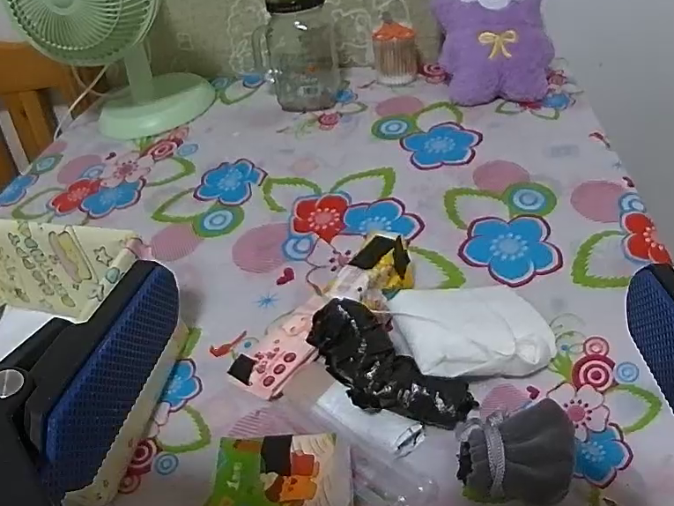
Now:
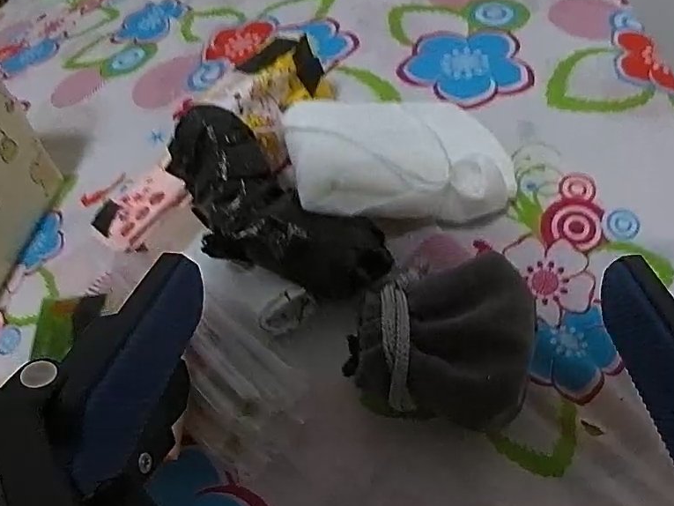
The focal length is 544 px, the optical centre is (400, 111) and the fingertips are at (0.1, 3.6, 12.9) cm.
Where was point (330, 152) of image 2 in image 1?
[438, 336]
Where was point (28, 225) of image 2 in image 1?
[167, 371]
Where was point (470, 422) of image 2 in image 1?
[538, 502]
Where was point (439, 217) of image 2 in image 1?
[504, 373]
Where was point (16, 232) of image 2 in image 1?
[161, 378]
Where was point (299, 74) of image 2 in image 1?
[395, 265]
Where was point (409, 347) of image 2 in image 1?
[505, 462]
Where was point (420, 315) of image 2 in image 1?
[506, 441]
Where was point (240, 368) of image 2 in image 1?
[384, 478]
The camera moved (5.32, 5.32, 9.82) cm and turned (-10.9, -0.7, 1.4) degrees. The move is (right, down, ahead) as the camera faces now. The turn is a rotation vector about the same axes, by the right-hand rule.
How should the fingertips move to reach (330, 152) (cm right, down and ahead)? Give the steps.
Match in image 1: (438, 336)
Lens distortion: large, but it has little effect on this depth
With the camera's turn undone = (438, 336) rotated by (10.9, 0.7, -1.4) degrees = (446, 222)
Shift in x = 446 - 330 = 116 px
Pixels from centre = 446 - 400 = 46 px
Depth = (focal length * move right - pixels from centre * move ahead) / shift = (544 * 5.32 - 46 * 9.82) / 116 = (2894.08 - 451.72) / 116 = 2442.36 / 116 = 21.1 cm
Right of the camera = (x - centre x) * depth / focal length = (330 - 400) * 21.1 / 544 = -2.7 cm
Down from the camera = (y - centre y) * depth / focal length = (152 - 111) * 21.1 / 544 = 1.6 cm
From the fingertips = (right, down, depth) - fingertips = (-2.7, 1.6, 21.1) - (0.1, 3.6, 12.9) = (-2.8, -2.0, 8.2) cm
Is that point where the fingertips would close? no
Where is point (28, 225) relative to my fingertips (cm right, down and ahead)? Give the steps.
Match in image 1: (167, 371)
Lens distortion: too large to triangulate
Depth by eye ≈ 23.8 cm
Right of the camera ≈ -20.0 cm
Down from the camera ≈ 6.1 cm
From the fingertips = (right, down, depth) - fingertips = (-20.0, 6.1, 23.8) - (0.1, 3.6, 12.9) = (-20.1, 2.5, 10.9) cm
Is that point where the fingertips would close? no
